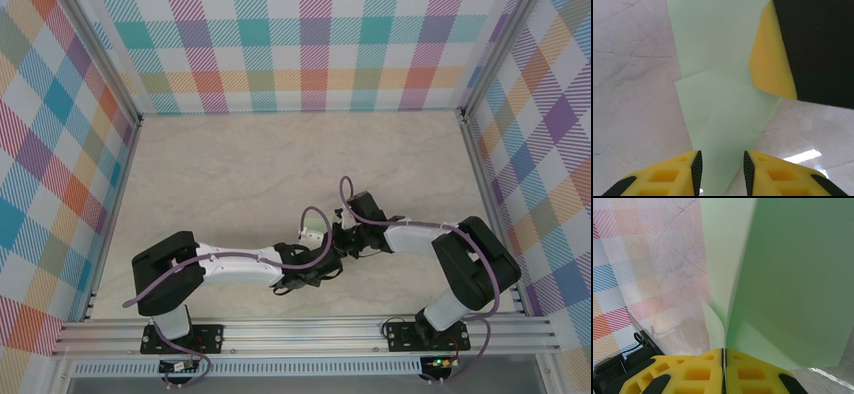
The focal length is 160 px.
Q: Looking through the gripper camera, what's the vertical distance between the gripper's aim line and the paper near (788,280)? Measure in inches. Reply in plain English.
A: 1.8 inches up relative to the gripper axis.
Q: how much to nudge the hand left or right for the paper near (788,280)
Measure in inches. Reply in plain English.
A: Approximately 1.2 inches to the right.
Q: Along the approach direction, how far must the gripper still advance to reach the paper near (788,280)? Measure in inches. Reply in plain English.
A: Something like 0.2 inches.
